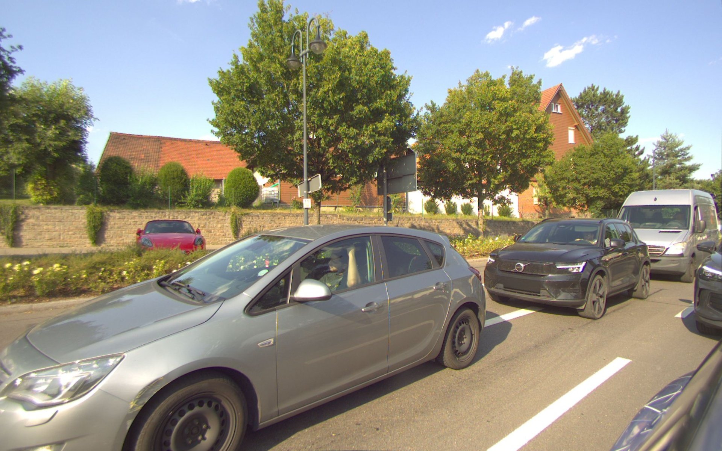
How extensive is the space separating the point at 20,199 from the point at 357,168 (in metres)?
18.8

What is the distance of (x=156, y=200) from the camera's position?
21229 mm

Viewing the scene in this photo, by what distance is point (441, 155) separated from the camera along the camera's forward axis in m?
18.1

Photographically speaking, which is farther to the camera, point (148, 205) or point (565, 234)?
point (148, 205)

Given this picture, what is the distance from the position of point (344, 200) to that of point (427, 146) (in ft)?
35.0

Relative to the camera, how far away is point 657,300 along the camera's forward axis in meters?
7.27

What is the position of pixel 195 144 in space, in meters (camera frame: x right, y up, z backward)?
(-18.05, 8.31, -41.91)

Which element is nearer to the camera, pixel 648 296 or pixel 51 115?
pixel 648 296

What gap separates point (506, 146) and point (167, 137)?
3717 centimetres

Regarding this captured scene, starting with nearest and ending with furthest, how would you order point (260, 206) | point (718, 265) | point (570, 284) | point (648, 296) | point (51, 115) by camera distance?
point (718, 265) < point (570, 284) < point (648, 296) < point (51, 115) < point (260, 206)

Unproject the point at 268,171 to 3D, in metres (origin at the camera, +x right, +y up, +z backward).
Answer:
(-3.14, 1.73, -13.41)

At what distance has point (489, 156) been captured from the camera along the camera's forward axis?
55.8 ft

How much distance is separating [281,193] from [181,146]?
20.9 m

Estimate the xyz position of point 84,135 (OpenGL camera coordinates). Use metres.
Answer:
(-14.24, 4.32, -19.53)

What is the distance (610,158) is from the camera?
892 inches

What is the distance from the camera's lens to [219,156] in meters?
40.9

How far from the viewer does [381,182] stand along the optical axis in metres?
15.8

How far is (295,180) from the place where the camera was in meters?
13.2

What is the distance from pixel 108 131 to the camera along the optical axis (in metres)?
39.4

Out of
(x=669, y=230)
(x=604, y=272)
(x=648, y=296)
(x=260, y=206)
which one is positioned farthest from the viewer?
(x=260, y=206)

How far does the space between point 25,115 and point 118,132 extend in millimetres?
25914

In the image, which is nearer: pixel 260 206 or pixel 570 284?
pixel 570 284

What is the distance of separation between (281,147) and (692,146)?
4821cm
